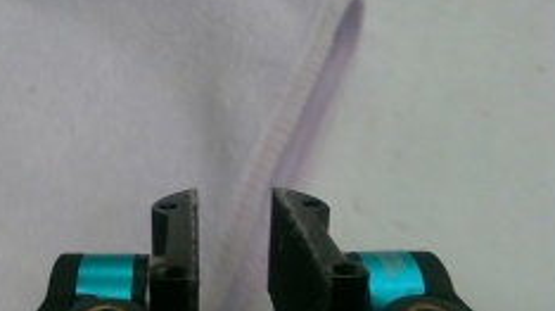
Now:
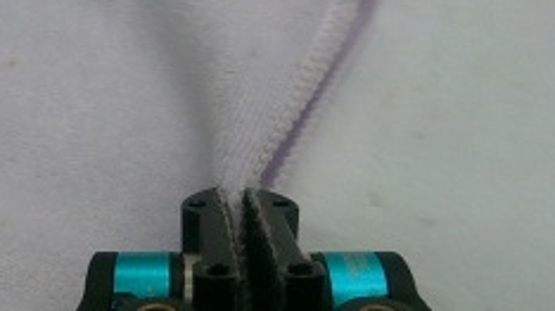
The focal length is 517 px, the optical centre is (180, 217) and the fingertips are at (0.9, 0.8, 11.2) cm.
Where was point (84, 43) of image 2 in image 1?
[93, 75]
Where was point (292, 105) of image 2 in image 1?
[284, 129]
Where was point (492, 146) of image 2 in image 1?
[461, 164]
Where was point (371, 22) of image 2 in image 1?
[353, 59]
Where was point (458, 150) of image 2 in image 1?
[432, 167]
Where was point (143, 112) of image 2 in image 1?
[132, 133]
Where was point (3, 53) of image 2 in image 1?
[26, 81]
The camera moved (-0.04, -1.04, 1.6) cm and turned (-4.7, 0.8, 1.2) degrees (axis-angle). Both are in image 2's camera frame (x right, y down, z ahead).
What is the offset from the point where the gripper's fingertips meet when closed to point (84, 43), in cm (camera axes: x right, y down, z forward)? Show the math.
Same point in image 1: (93, 75)
Lens distortion: too large to triangulate
Estimated depth ≈ 15.3 cm
Right of the camera = (x − centre x) × depth / focal length = (84 − 180) × 15.3 / 517 = -2.8 cm
Down from the camera = (y − centre y) × depth / focal length = (43 − 217) × 15.3 / 517 = -5.1 cm
From the fingertips = (right, down, depth) − fingertips = (-2.8, -5.1, 15.3) − (0.9, 0.8, 11.2) = (-3.7, -5.9, 4.1) cm
Between the fingers? no
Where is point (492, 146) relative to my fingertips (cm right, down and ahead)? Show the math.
Same point in image 1: (461, 164)
Lens distortion: small
Corrected for the turn = (461, 164) rotated by (4.7, -0.8, -1.2) degrees = (453, 115)
Shift in x = 453 − 492 = -39 px
Pixels from centre = 453 − 180 = 273 px
Depth = (focal length × move right − pixels from centre × move ahead) / shift = (517 × (-0.04) − 273 × 1.6) / (-39) = (-20.68 − 436.8) / (-39) = -457.48 / (-39) = 11.7 cm
Right of the camera = (x − centre x) × depth / focal length = (492 − 180) × 11.7 / 517 = 7.1 cm
Down from the camera = (y − centre y) × depth / focal length = (146 − 217) × 11.7 / 517 = -1.6 cm
From the fingertips = (right, down, depth) − fingertips = (7.1, -1.6, 11.7) − (0.9, 0.8, 11.2) = (6.2, -2.4, 0.5) cm
Between the fingers? no
